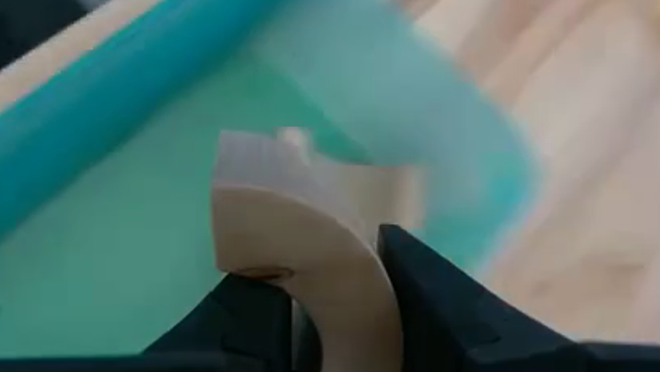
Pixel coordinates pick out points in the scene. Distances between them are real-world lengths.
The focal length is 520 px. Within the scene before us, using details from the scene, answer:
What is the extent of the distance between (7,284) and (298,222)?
14.0 cm

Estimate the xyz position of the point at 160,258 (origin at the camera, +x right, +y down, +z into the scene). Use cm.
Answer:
(-6.2, 2.7, 18.7)

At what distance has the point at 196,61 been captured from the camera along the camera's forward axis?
0.644 ft

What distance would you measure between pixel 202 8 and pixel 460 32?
0.496 feet

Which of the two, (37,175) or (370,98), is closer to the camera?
(37,175)

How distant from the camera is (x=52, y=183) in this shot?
17.0 cm

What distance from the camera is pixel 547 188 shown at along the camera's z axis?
265 mm

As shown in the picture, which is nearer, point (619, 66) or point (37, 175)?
point (37, 175)

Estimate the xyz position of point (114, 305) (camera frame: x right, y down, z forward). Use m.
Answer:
(-0.076, 0.042, 0.177)

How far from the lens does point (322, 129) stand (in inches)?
8.83

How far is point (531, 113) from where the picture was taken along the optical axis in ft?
0.90

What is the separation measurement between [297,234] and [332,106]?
0.16 meters

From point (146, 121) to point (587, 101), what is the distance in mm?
230

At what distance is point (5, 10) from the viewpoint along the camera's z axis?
0.43 metres

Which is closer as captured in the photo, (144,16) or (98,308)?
(144,16)

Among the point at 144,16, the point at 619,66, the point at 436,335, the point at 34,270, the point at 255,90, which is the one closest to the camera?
the point at 436,335

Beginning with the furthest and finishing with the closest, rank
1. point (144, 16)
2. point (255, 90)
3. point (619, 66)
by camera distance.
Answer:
1. point (619, 66)
2. point (255, 90)
3. point (144, 16)

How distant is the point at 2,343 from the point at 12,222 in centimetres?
4.0

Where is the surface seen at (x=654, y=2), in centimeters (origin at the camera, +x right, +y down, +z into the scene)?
(19.7, -11.2, 33.1)

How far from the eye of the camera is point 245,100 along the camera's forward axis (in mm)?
214

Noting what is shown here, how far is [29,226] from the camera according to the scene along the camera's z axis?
0.17 metres

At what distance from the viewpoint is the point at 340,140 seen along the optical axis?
0.23m

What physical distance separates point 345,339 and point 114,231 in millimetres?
131
